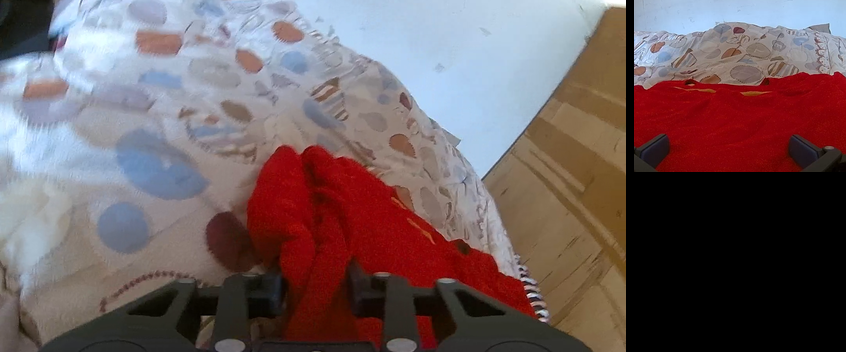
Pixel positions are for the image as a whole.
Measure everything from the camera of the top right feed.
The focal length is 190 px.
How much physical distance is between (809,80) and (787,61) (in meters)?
0.195

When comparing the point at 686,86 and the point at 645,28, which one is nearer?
the point at 686,86

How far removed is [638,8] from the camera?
1586mm

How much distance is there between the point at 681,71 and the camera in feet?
1.506

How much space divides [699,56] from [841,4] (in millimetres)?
1206

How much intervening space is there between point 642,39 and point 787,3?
3.466ft

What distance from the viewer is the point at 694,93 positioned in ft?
0.883

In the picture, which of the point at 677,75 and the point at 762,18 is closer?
the point at 677,75

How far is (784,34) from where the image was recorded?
0.632 metres

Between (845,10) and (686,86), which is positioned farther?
(845,10)

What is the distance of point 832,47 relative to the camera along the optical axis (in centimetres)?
50.0

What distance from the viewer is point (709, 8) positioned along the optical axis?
4.717 feet

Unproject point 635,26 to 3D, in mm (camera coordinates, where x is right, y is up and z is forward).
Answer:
(-1083, 643, 1663)

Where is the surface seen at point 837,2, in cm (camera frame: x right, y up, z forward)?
(74.6, 63.9, 117.2)

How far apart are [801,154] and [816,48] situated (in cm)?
47.7

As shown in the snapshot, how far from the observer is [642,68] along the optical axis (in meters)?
0.548

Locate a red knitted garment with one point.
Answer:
(727,119)

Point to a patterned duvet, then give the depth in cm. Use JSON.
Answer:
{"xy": [732, 54], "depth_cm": 52.5}

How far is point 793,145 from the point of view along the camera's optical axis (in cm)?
11.9
